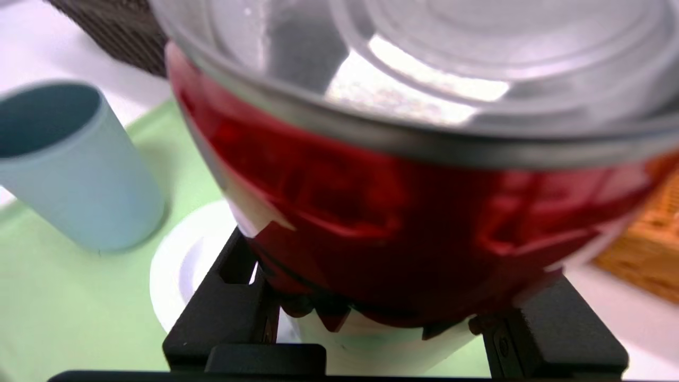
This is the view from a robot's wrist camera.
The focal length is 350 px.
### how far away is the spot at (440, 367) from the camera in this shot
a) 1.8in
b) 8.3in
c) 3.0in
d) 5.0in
b

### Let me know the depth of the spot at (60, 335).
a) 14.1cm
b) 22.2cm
b

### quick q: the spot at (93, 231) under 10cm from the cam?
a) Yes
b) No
b

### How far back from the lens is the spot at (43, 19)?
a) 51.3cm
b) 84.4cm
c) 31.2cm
a

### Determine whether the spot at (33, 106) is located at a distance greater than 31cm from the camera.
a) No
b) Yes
a

